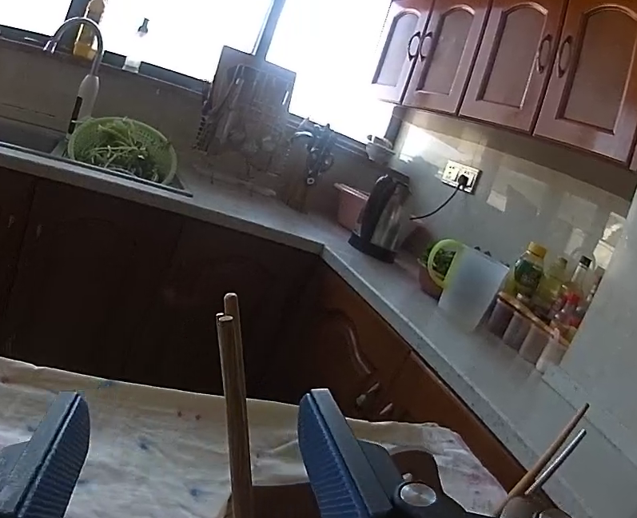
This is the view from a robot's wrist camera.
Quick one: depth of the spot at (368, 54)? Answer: About 1838 millimeters.
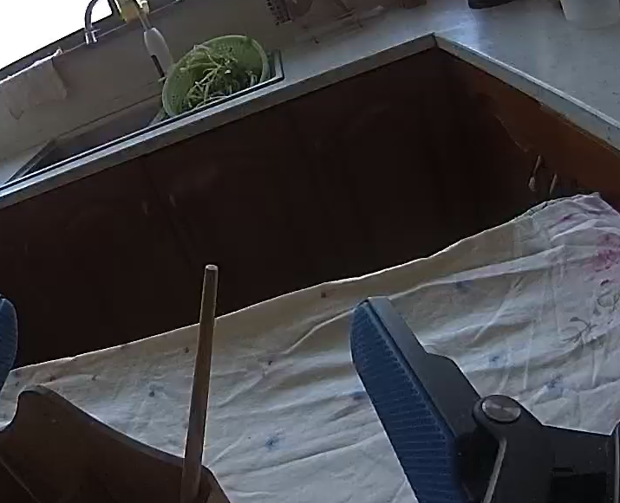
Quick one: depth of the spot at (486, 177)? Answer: About 1101 millimeters.
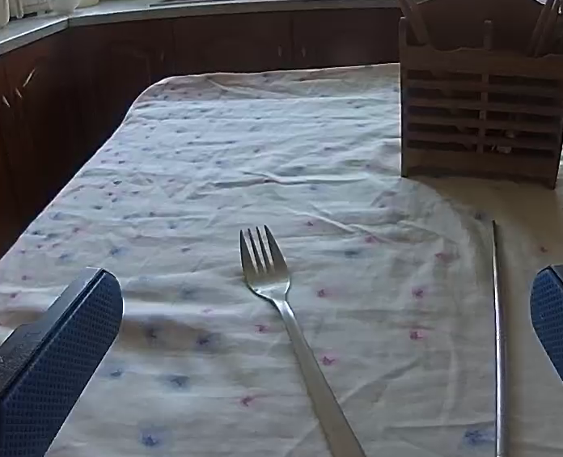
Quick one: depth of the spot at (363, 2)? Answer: About 1266 millimeters.
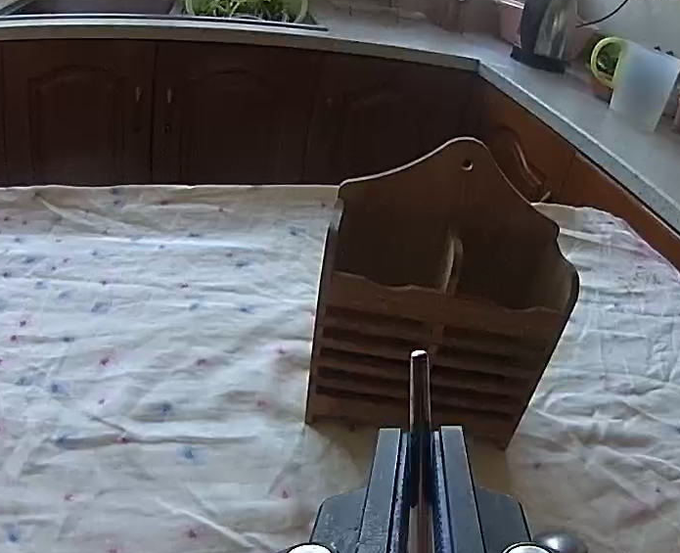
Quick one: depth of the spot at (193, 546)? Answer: About 299 millimeters.
